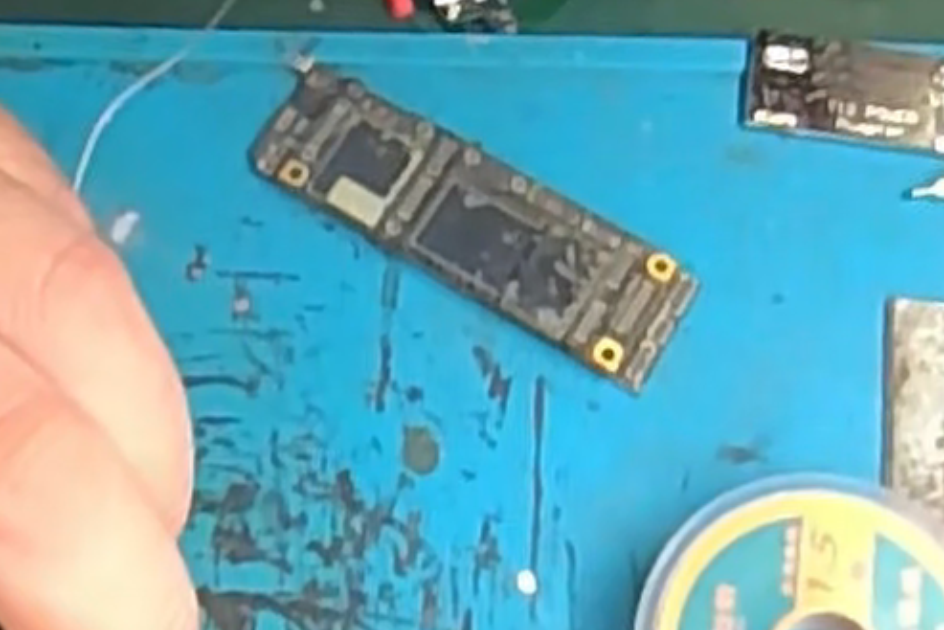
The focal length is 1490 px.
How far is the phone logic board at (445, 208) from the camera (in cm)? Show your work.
Edges: (275, 108), (671, 335)
Actual span ≈ 6.5 cm
Span in pixels = √((671 - 275)² + (335 - 108)²) = 456 px
Distance from the camera = focal length × actual span / span in pixels = 1490 × 6.5 / 456 = 21.2 cm
